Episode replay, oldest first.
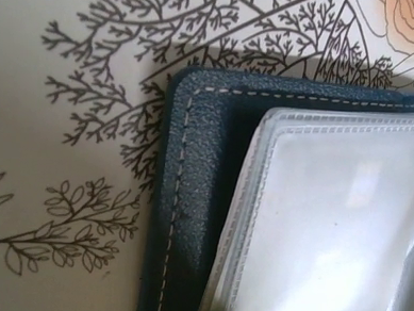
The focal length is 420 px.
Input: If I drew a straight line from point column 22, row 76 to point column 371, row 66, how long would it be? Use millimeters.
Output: About 76 mm, straight-line.
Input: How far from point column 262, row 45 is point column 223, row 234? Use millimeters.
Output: About 36 mm, straight-line.
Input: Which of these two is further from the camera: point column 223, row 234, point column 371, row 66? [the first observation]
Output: Point column 371, row 66 is farther.
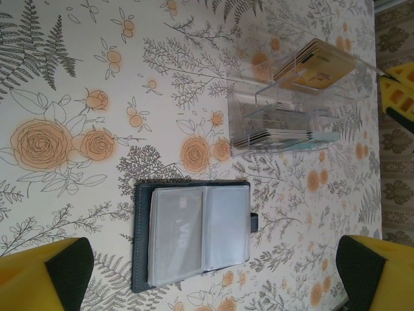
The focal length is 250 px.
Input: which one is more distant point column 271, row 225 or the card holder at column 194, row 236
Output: Point column 271, row 225 is further away.
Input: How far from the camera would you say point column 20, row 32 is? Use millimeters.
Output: I'd say 188 mm.
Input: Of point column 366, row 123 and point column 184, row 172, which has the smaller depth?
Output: point column 184, row 172
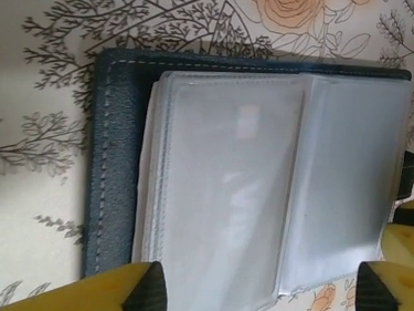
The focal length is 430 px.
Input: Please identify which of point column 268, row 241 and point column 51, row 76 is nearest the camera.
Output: The closer one is point column 51, row 76.
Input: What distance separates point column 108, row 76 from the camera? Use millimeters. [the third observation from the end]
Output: 65 mm or so.
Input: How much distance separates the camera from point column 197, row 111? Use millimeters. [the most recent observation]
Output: Somewhere near 128 mm.
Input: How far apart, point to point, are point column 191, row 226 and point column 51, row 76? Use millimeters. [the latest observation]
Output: Looks like 62 mm.
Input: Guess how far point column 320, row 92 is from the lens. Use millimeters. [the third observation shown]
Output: It's 159 mm away.
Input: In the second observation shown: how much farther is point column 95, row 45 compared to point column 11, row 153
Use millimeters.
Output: About 38 mm further away.
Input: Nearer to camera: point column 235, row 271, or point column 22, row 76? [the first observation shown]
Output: Point column 22, row 76 is closer to the camera.
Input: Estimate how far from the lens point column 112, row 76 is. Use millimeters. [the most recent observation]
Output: Close to 117 mm.
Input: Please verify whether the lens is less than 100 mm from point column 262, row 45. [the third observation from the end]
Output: yes
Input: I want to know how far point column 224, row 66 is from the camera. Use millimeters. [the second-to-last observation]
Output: 318 mm, roughly.
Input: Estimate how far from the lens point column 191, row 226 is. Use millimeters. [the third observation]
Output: It's about 141 mm away.
